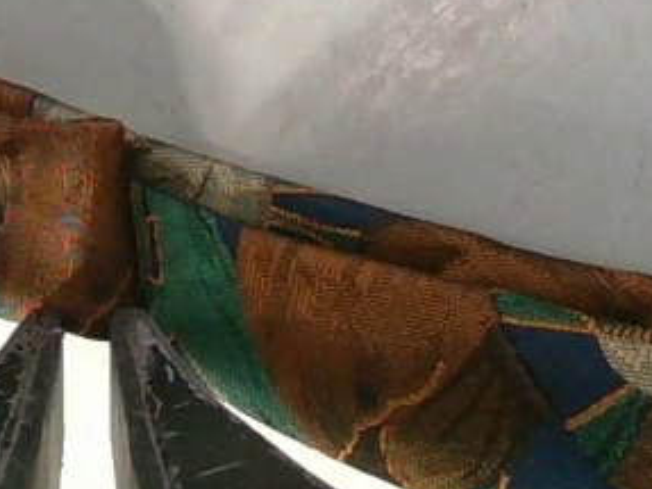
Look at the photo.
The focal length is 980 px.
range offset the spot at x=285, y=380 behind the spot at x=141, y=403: 1.3 inches
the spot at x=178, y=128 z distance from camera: 5.8 inches
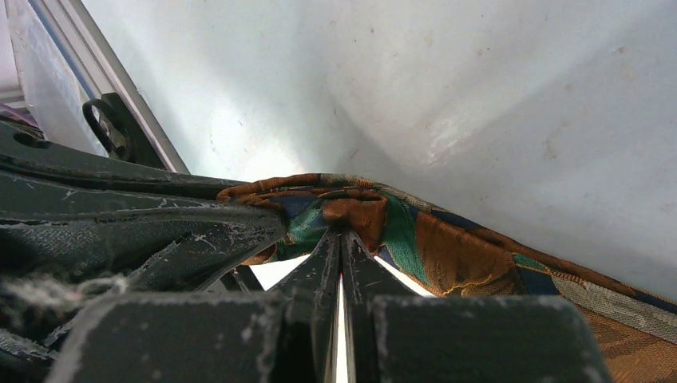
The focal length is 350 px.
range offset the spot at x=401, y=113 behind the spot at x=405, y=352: 3.8 inches
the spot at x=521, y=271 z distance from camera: 4.3 inches
